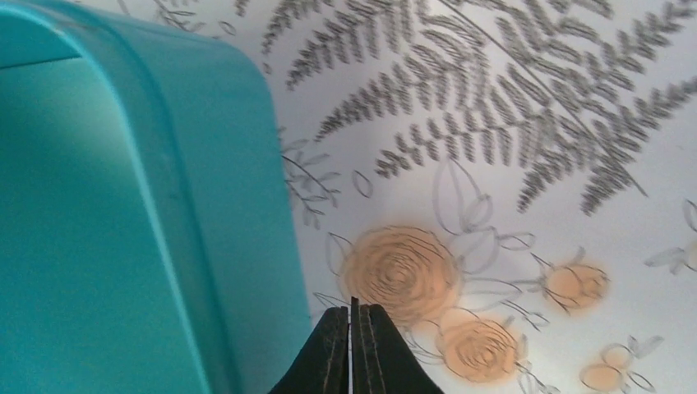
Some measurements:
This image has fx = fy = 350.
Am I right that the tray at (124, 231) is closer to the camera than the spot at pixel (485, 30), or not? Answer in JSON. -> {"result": false}
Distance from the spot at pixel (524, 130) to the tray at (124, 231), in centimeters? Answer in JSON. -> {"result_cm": 14.0}
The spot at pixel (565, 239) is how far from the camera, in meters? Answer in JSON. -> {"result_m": 0.110}
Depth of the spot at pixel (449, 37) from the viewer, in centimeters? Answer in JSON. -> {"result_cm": 9.8}
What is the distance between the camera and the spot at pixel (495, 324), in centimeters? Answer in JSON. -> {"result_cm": 12.3}
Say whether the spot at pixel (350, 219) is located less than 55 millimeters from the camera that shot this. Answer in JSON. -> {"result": false}
